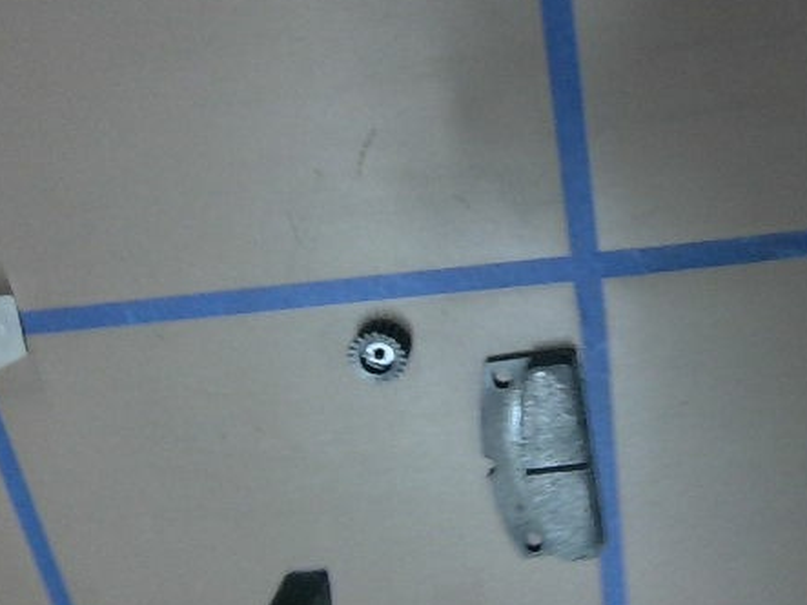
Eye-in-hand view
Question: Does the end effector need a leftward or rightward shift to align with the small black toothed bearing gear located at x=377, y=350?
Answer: left

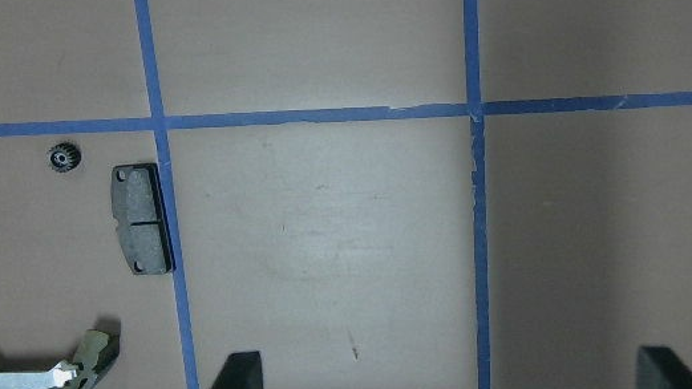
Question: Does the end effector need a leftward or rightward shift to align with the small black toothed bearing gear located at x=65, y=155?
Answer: left

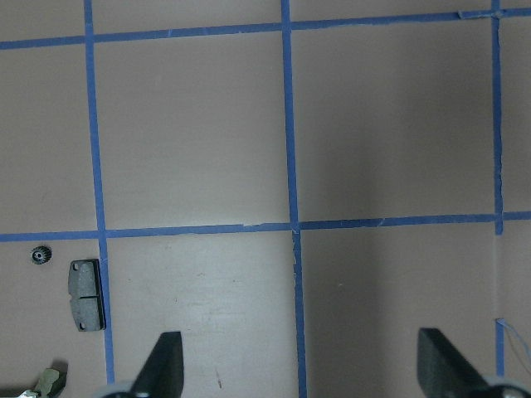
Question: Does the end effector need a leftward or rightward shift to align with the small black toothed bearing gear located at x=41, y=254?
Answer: left

